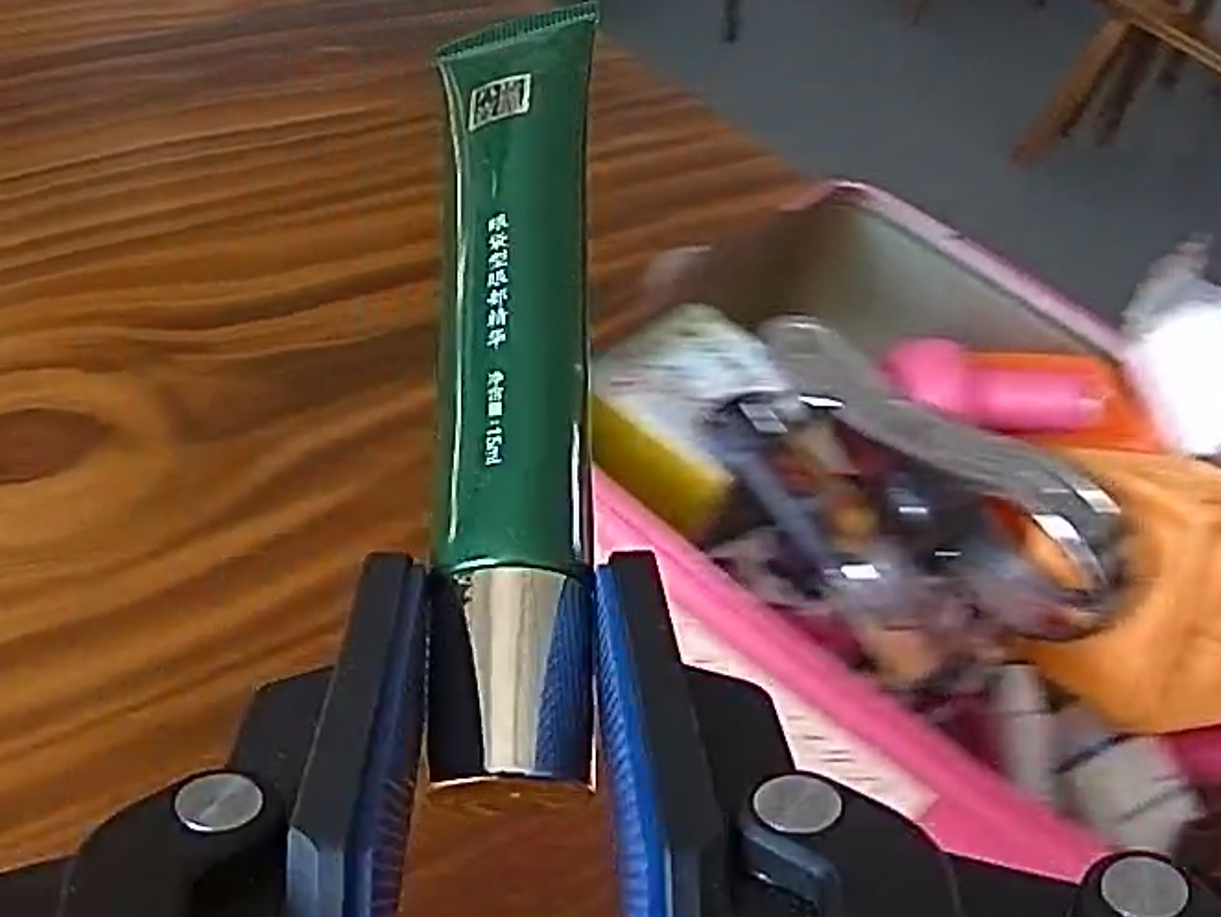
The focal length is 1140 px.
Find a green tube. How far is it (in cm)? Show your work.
Location: (508, 504)
Opposite edges: (438, 391), (586, 393)
Size in the image = √((586 − 438)² + (393 − 391)²) = 148 px
Real size ≈ 1.7 cm
Depth = focal length × real size / size in the image = 1140 × 1.7 / 148 = 13.1 cm
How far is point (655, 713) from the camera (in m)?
0.090
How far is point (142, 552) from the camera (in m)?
0.264
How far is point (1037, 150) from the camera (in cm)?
240.0
